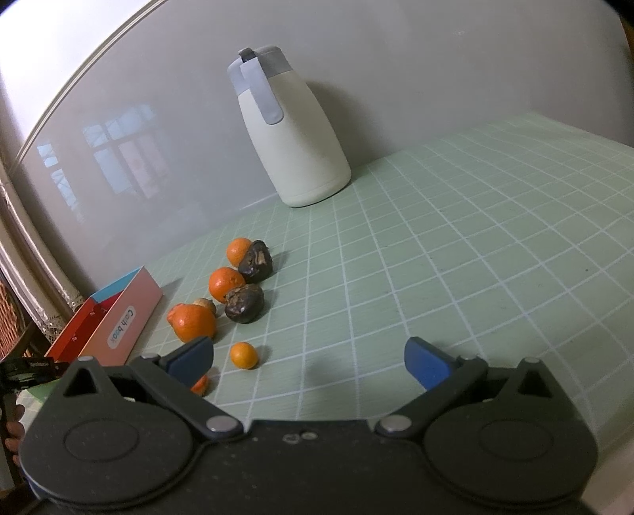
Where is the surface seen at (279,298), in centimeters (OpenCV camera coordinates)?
(-3.0, 2.7, 28.3)

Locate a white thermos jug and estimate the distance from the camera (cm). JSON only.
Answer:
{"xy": [291, 131], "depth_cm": 39.5}

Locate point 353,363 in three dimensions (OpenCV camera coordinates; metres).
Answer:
(0.027, 0.059, 0.180)

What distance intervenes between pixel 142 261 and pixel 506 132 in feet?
2.883

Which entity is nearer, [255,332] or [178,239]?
[255,332]

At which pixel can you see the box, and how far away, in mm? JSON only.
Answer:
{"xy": [126, 321], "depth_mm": 338}

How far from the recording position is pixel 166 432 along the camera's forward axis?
0.050 meters

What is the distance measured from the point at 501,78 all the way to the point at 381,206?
43.6 centimetres

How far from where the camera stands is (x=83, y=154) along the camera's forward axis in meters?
0.537

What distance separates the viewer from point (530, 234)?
18.9 centimetres

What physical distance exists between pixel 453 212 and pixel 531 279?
0.129 m

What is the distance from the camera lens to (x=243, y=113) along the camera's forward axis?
0.411 meters

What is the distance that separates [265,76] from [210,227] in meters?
0.384

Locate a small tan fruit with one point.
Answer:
[207, 304]

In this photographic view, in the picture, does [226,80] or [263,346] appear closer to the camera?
[263,346]

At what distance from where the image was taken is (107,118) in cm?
49.5

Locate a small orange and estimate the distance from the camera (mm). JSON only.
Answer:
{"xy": [243, 355], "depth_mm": 209}

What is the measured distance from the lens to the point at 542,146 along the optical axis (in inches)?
11.74

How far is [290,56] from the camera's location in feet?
1.431

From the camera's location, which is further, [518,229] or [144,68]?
[144,68]

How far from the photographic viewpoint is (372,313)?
0.210 meters
